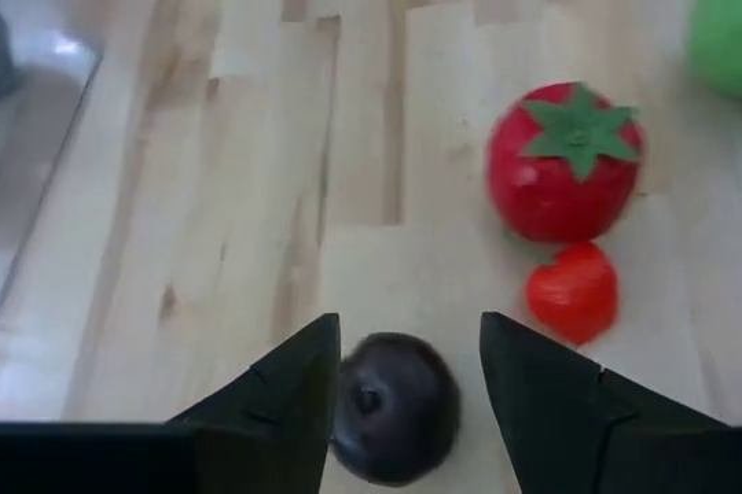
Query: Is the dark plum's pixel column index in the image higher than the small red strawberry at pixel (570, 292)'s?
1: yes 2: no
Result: 2: no
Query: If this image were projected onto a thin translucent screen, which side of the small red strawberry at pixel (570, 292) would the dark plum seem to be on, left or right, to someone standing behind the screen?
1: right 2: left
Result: 1: right
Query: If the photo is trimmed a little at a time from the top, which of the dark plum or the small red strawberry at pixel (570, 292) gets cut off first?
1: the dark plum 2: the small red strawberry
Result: 2: the small red strawberry
